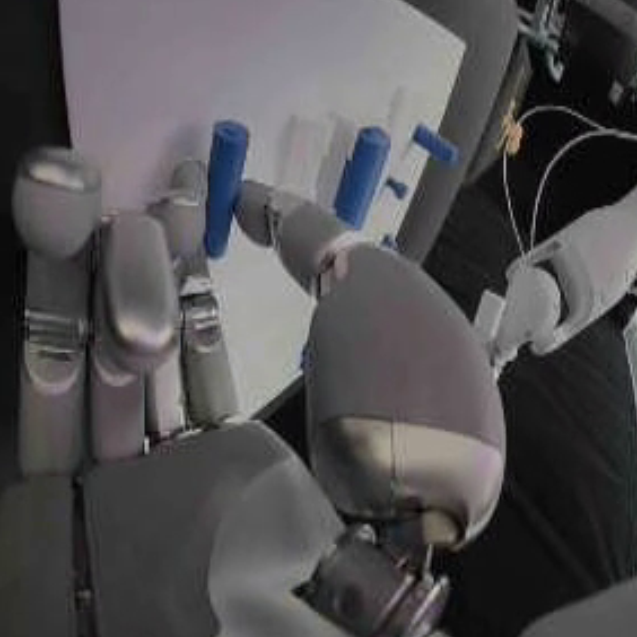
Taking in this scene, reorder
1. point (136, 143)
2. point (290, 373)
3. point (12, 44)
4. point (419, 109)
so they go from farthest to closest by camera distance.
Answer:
point (290, 373) → point (419, 109) → point (136, 143) → point (12, 44)

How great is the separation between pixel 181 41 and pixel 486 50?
486mm

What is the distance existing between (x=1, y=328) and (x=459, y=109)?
520mm

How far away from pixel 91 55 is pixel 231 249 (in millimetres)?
113

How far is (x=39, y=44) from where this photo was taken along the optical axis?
0.149 ft

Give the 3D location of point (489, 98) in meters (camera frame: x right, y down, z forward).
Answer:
(0.373, -0.332, 0.522)

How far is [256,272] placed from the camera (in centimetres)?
19.8

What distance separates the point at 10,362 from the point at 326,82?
203 mm

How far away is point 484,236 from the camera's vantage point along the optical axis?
2120 millimetres

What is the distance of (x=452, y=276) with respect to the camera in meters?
1.683

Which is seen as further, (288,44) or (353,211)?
(353,211)

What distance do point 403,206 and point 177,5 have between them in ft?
1.135

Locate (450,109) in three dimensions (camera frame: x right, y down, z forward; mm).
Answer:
(184, -204, 348)

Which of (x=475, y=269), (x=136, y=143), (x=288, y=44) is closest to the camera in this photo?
(x=136, y=143)

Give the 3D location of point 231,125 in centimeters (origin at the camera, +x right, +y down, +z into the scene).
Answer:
(-3.3, -6.2, 10.8)

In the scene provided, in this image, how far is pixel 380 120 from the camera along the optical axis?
0.215 metres

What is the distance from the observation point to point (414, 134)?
266mm

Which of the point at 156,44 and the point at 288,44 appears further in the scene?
the point at 288,44

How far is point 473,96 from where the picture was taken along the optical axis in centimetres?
41.1

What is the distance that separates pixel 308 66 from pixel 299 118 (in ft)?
0.077

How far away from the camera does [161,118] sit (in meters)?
0.091

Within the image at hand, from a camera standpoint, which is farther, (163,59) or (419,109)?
(419,109)

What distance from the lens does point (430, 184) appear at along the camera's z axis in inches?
17.87
